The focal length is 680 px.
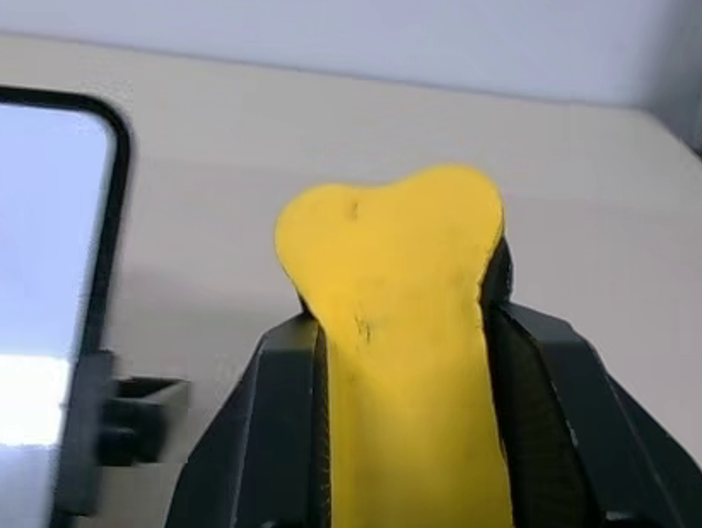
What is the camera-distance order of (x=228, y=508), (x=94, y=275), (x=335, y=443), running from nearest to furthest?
1. (x=228, y=508)
2. (x=335, y=443)
3. (x=94, y=275)

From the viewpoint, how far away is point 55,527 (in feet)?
0.351

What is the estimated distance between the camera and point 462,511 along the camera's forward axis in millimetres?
83

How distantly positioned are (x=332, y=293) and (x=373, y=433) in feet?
0.068

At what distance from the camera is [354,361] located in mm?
89

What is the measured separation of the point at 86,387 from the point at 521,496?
0.074 metres

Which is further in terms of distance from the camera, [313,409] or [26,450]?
[26,450]

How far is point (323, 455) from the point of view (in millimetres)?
73

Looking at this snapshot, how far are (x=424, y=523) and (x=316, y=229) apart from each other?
4.5 cm

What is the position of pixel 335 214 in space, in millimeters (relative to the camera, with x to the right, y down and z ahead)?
(-2, -8, 104)

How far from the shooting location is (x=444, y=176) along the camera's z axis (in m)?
0.104

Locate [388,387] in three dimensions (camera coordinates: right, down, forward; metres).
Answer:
(0.005, 0.016, 0.087)

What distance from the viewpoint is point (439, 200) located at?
0.333ft

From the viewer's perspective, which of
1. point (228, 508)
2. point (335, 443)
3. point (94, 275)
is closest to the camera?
point (228, 508)

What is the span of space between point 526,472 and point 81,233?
0.087 meters

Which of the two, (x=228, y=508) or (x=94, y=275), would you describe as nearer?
(x=228, y=508)

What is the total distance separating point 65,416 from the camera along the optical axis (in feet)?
0.365

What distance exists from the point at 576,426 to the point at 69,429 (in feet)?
0.269

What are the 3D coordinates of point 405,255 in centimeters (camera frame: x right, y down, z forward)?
(0.8, -0.1, 9.7)

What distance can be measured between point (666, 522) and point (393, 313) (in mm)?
42

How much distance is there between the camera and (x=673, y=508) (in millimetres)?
62

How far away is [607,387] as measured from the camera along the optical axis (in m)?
0.072

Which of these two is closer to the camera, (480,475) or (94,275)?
(480,475)
